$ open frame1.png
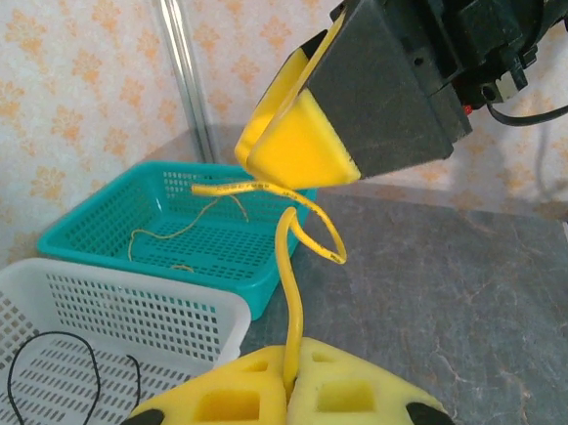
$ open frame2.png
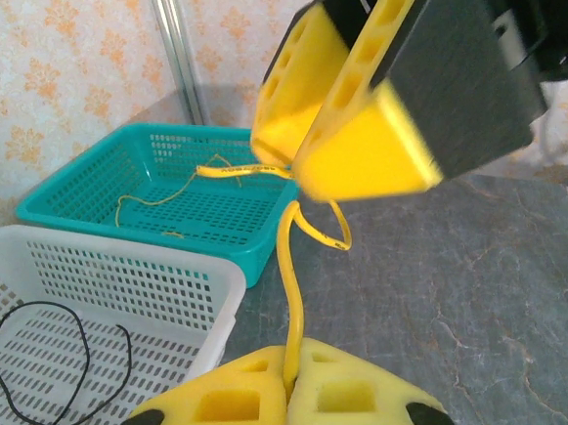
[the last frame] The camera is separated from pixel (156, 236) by 423 mm.
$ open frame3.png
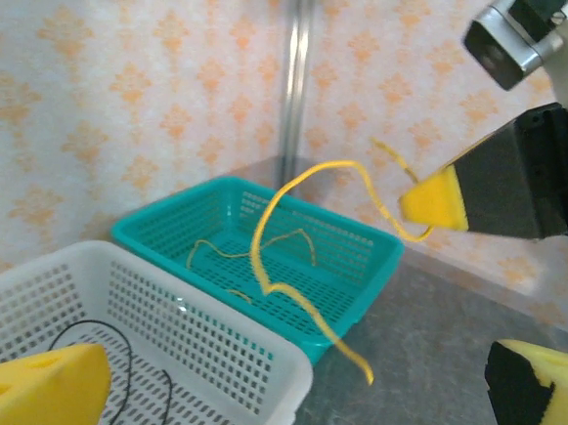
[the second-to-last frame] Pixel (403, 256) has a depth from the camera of 504 mm.
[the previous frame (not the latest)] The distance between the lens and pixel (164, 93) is 759 mm.
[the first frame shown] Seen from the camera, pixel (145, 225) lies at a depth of 700 mm.
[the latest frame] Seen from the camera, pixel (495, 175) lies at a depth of 184 mm.
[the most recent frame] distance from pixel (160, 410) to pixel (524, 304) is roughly 609 mm
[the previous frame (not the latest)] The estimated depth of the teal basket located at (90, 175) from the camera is 596 mm.
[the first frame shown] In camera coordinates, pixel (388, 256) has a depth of 580 mm.
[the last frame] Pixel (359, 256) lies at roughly 595 mm from the camera.
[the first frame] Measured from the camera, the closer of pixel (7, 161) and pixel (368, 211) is pixel (7, 161).
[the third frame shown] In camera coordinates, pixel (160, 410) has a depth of 402 mm.
